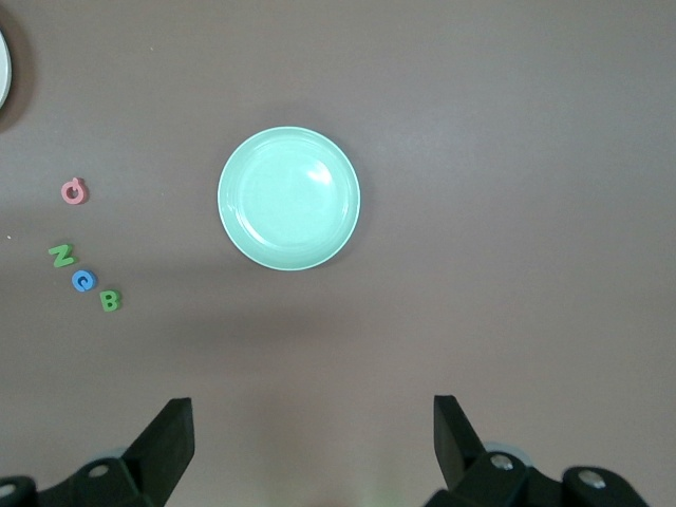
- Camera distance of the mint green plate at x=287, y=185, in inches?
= 23.1
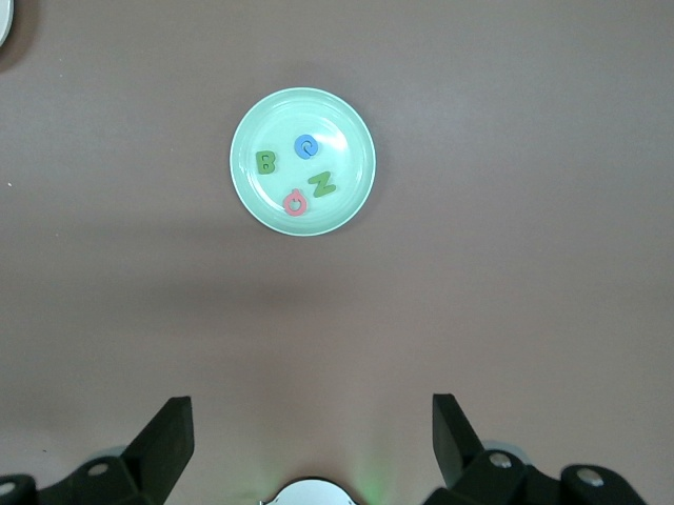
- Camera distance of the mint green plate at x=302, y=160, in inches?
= 22.7
